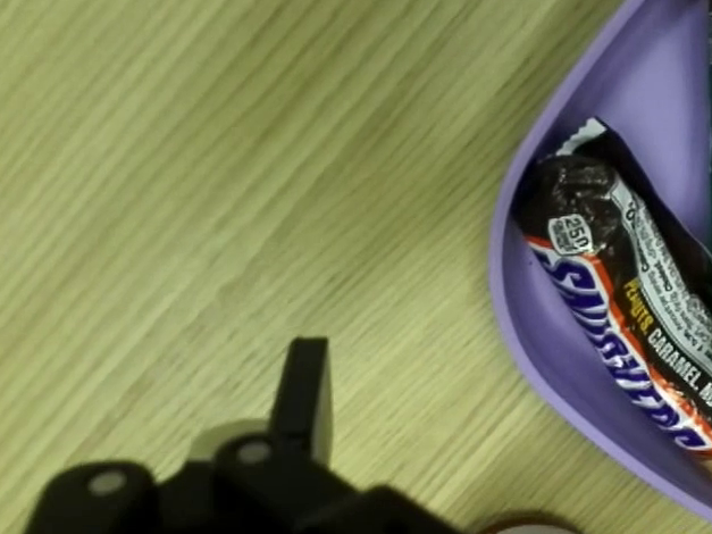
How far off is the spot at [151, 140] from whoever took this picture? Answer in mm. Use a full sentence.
The spot at [151, 140] appears at a camera distance of 238 mm.

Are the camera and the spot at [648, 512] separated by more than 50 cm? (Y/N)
N

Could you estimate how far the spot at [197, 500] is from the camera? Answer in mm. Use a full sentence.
The distance from the camera to the spot at [197, 500] is 114 mm.

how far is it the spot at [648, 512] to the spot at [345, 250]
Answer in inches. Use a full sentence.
In the real scene, the spot at [648, 512] and the spot at [345, 250] are separated by 5.4 in, point to point.

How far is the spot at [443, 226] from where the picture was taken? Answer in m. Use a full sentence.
Measured from the camera, the spot at [443, 226] is 0.247 m away.

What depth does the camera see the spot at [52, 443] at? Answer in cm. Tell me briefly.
The spot at [52, 443] sits 26.2 cm from the camera.

